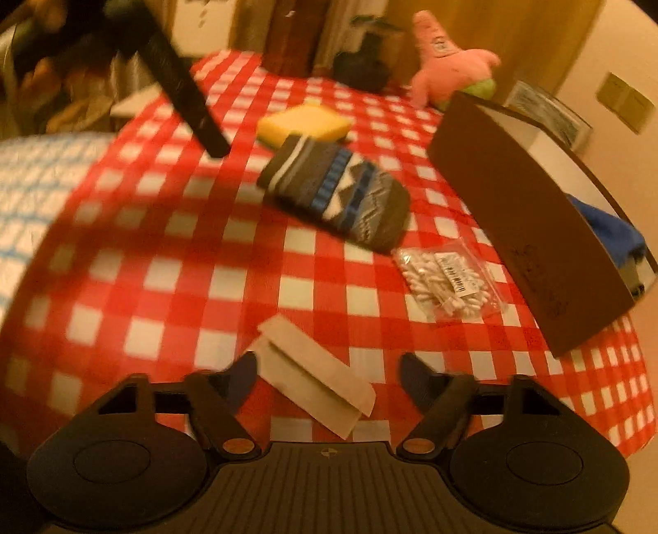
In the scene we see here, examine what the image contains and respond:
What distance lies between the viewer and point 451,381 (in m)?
0.088

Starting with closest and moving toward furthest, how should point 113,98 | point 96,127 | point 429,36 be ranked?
1. point 429,36
2. point 96,127
3. point 113,98

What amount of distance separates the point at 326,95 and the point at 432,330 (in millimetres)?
443

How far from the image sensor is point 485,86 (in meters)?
0.474

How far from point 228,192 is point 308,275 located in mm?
122

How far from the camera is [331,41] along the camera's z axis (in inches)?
18.75

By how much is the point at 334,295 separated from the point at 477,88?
0.555 m

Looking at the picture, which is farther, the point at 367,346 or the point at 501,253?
the point at 501,253

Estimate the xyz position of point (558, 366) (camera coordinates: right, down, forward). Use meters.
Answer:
(0.246, 0.088, 0.252)

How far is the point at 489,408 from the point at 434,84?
2.068 feet

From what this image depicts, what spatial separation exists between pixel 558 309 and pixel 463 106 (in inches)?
10.70

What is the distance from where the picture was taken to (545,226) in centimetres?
25.2

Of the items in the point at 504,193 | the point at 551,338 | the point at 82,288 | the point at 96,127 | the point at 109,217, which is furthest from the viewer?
the point at 96,127

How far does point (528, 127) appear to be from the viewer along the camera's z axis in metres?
0.401

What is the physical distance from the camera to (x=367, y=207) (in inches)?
10.74

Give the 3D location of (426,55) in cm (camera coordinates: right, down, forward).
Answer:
(20.3, -47.5, 47.9)

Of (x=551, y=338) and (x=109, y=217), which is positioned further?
(x=551, y=338)

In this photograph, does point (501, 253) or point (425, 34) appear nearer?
point (501, 253)

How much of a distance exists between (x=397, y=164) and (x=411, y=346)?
0.842 ft

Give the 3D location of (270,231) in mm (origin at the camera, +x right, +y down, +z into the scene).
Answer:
(-51, -47, 264)

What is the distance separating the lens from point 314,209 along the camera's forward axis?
259 mm

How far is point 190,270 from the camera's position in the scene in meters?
0.224

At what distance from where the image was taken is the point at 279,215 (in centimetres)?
27.8
